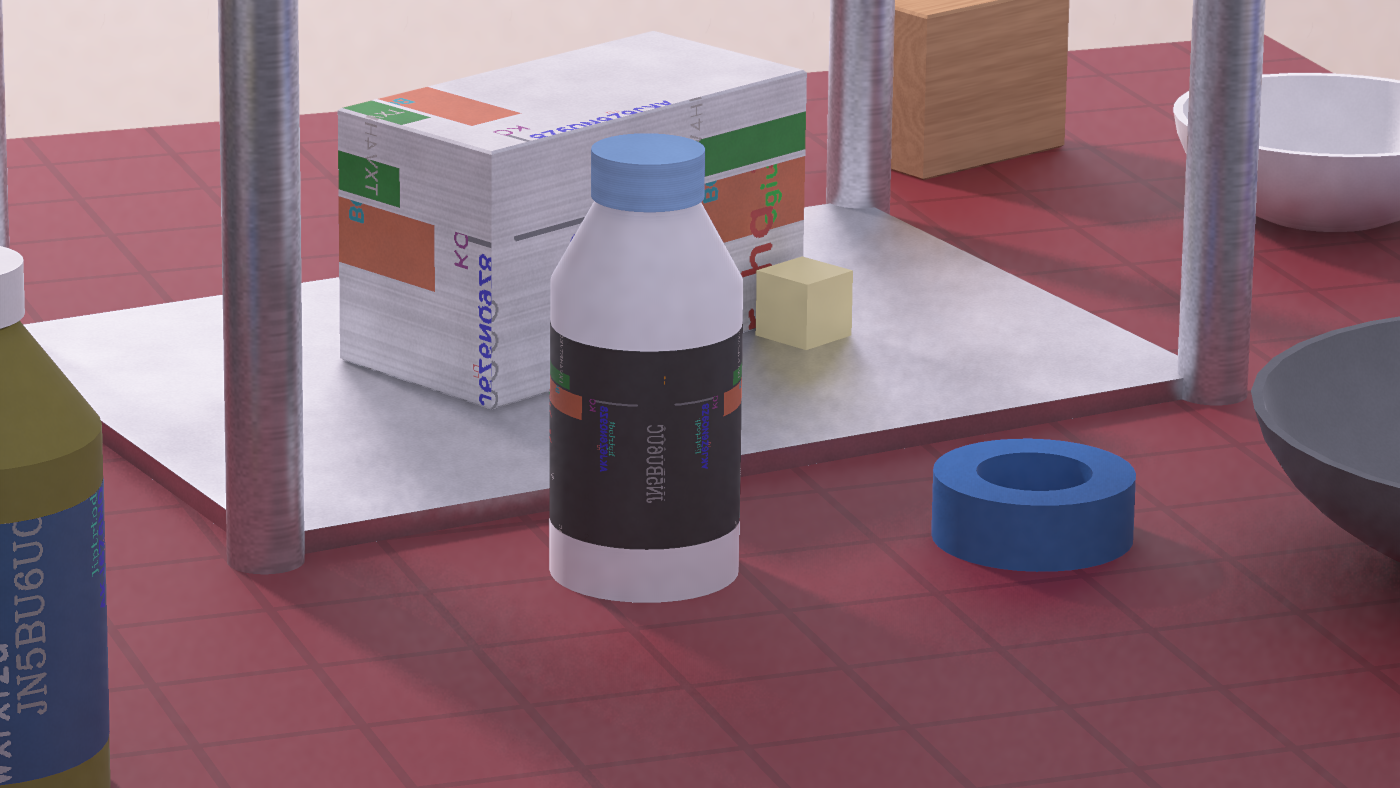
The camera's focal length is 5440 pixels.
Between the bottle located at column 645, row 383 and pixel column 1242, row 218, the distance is 0.24 m.
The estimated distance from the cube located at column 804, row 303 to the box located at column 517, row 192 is 0.11 m.
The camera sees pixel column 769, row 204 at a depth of 1.64 m.
